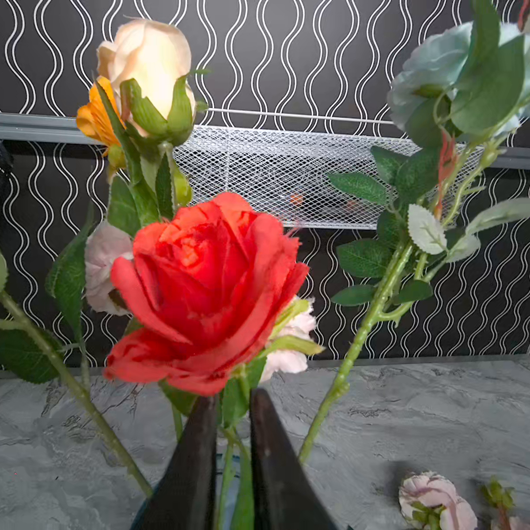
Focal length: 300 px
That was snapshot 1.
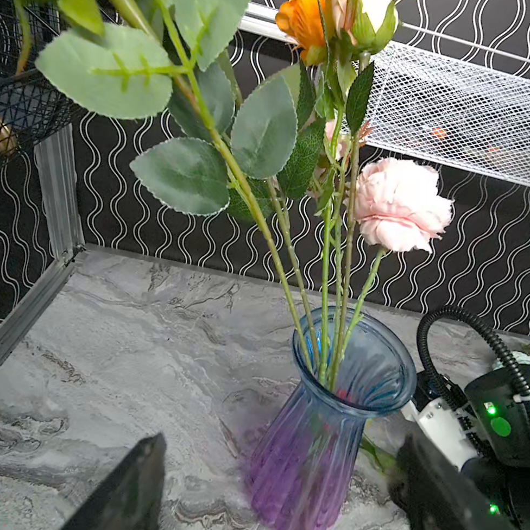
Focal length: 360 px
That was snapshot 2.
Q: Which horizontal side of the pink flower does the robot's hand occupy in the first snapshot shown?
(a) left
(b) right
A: (a) left
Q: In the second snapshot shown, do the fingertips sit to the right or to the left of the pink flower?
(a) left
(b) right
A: (a) left
